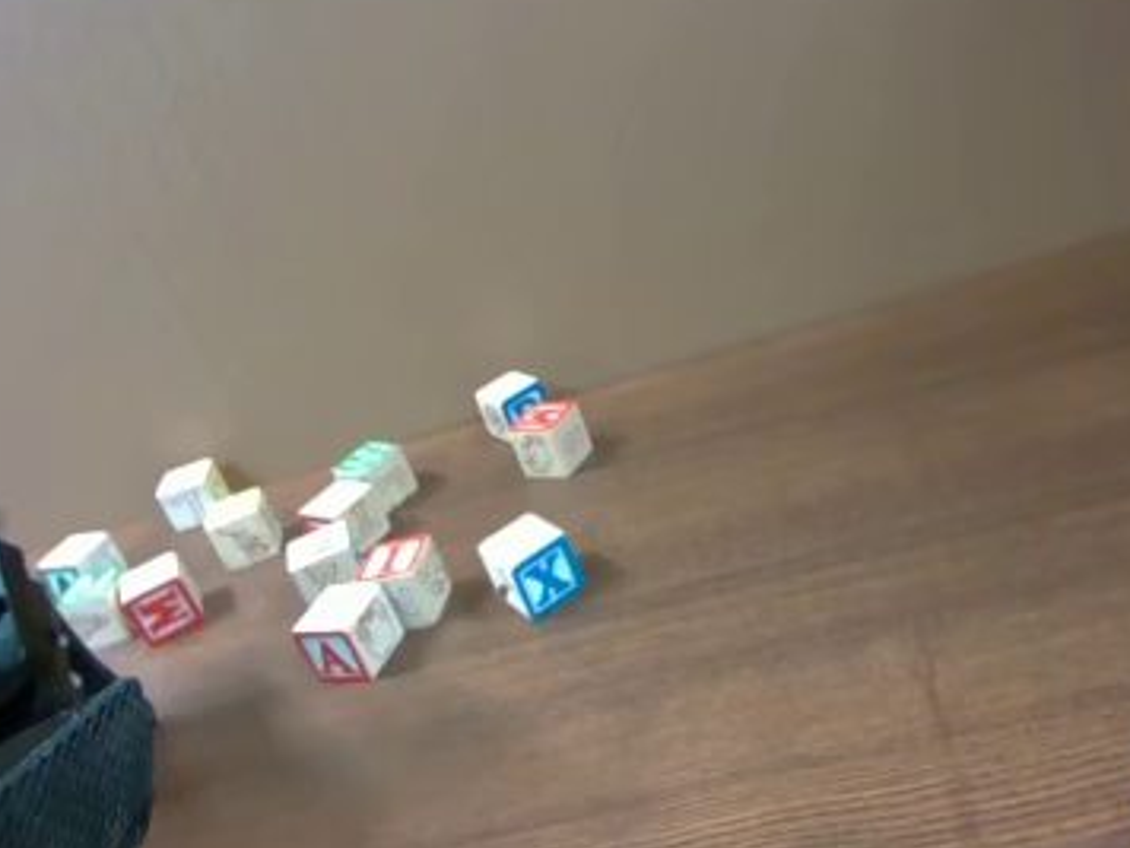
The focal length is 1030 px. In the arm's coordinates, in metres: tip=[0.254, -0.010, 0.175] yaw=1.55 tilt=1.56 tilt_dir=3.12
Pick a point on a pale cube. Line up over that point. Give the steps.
Pale cube: pixel (347, 630)
Spot straight below the gripper: below the picture
Gap right in the picture: about -0.180 m
Gap up in the picture: about 0.267 m
Picture right, in the arm's axes = (cos(yaw), sin(yaw)) = (cos(1.55), sin(1.55)) = (0.021, 1.000)
Picture up, in the arm's axes = (-sin(yaw), cos(yaw)) = (-1.000, 0.021)
Move = gap right * picture right + gap up * picture up = -0.180 * (0.021, 1.000) + 0.267 * (-1.000, 0.021) = (-0.271, -0.174) m
Target = tip + move = (0.254, -0.010) + (-0.271, -0.174) = (-0.017, -0.184) m
Length of the move = sqrt((-0.271)^2 + (-0.174)^2) = 0.322 m
Lined up before moving (within 0.02 m)? 0.322 >= 0.02, so no
